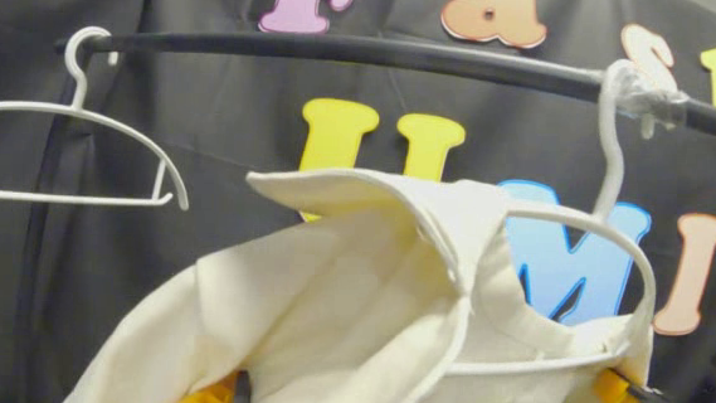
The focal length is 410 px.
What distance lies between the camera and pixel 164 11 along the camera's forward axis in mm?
885

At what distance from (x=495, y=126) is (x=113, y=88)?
0.964 meters

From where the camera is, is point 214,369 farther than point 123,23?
No

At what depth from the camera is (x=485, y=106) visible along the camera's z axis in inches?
33.03

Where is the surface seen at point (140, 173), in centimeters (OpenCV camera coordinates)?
(-51.5, -7.2, 85.5)

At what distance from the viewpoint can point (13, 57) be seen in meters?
0.601

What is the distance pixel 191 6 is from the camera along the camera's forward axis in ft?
2.935

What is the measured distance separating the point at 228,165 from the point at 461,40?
62.4 cm

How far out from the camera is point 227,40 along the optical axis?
302mm

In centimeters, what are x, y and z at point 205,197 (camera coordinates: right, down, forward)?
(-34.3, -0.9, 86.6)

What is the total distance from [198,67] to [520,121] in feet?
2.549

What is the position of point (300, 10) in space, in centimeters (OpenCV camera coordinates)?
(-11.7, -52.4, 87.2)

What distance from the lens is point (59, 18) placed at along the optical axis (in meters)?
0.686

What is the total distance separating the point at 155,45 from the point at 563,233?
83.6 centimetres

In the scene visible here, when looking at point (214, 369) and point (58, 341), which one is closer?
point (214, 369)

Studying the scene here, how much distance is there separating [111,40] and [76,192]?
721 mm

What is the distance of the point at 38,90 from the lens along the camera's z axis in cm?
69.0

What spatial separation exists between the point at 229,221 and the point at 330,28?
561 mm

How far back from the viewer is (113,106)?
0.884 meters

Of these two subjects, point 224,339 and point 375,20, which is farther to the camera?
point 375,20

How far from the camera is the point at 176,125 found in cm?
87.7
